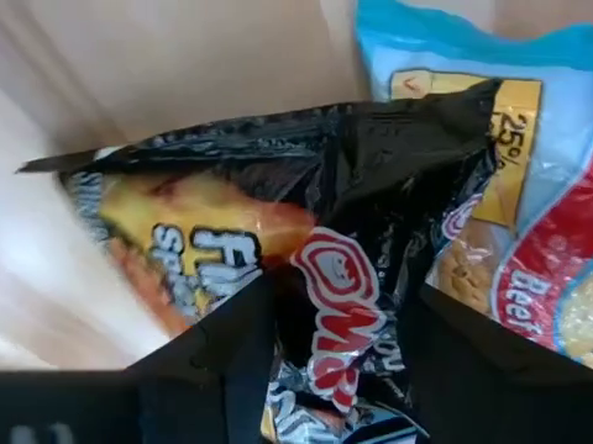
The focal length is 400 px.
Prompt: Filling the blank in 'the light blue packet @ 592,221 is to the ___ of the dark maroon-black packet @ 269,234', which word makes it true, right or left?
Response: Right

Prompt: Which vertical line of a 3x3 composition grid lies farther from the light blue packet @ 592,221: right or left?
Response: Left

